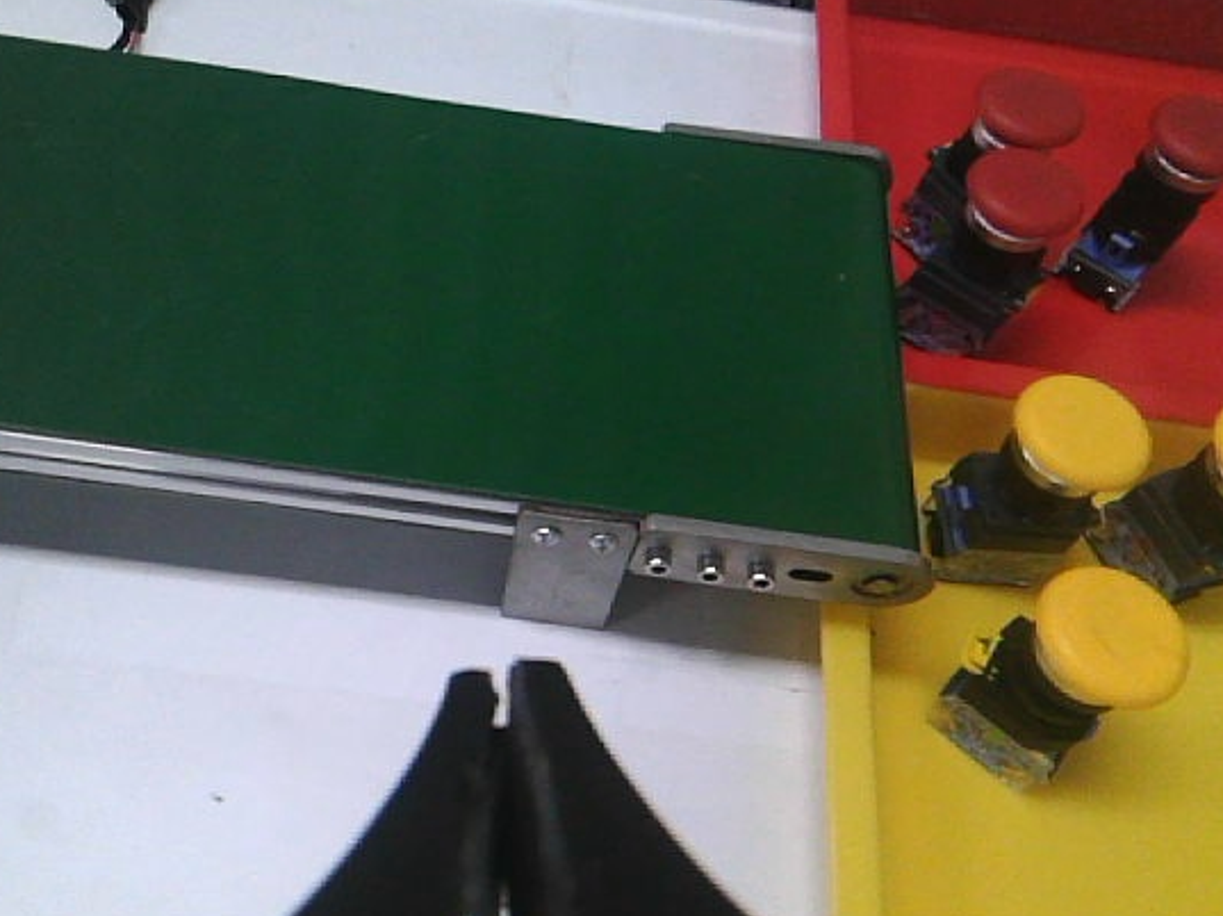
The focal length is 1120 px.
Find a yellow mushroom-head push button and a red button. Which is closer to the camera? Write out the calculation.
Yellow mushroom-head push button: at (1010, 509), depth ≈ 33.9 cm
Red button: at (1030, 108), depth ≈ 38.6 cm
Compare the depths: 33.9 < 38.6
Closer to the camera: yellow mushroom-head push button
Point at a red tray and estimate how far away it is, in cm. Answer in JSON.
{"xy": [918, 12], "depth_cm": 52.6}
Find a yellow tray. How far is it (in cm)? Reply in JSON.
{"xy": [1082, 896], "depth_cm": 32.2}
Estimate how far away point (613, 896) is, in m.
0.07
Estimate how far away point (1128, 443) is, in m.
0.31
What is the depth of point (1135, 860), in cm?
32.8
